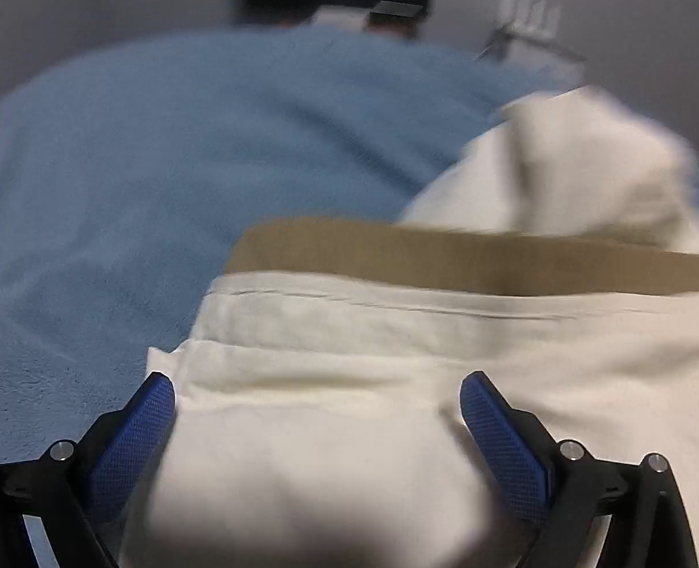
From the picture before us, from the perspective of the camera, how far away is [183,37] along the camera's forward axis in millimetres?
574

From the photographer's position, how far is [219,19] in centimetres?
122.6

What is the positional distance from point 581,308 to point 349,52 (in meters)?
0.519

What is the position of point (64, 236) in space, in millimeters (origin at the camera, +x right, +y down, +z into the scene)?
(-187, -31, 178)

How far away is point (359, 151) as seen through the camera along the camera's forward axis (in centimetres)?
27.9

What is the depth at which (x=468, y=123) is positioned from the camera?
13.10 inches

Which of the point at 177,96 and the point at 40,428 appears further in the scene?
the point at 177,96

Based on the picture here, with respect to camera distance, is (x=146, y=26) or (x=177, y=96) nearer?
(x=177, y=96)

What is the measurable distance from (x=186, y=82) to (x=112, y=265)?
13.36 inches

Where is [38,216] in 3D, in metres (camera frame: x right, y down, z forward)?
(-0.236, -0.051, 0.190)

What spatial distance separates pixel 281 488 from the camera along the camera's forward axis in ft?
0.309

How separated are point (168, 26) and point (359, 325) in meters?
1.887

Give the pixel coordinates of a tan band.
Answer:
[463, 259]

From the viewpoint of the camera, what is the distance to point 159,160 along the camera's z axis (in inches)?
9.84

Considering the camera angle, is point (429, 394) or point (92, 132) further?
point (92, 132)

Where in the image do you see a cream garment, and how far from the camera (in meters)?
(434, 338), 0.125 meters

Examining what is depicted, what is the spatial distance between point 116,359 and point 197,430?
6.9 cm

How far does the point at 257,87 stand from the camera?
360 mm

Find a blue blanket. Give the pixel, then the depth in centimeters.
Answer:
(116,188), 22.1 centimeters

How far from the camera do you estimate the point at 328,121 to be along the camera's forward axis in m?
0.310
